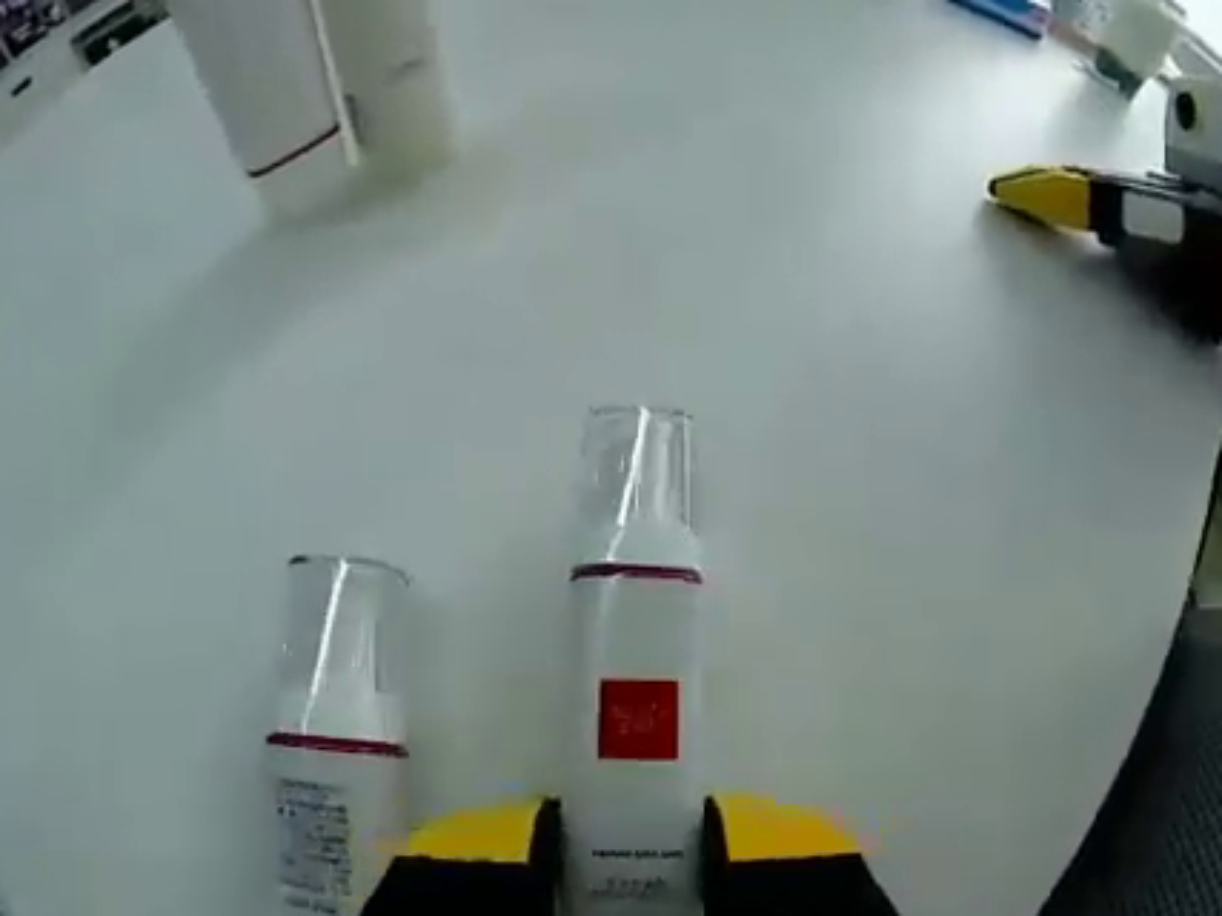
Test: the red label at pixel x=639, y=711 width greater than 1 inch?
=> No
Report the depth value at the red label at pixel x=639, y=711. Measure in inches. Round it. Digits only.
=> 4
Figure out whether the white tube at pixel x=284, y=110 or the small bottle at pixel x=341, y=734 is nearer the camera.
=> small bottle
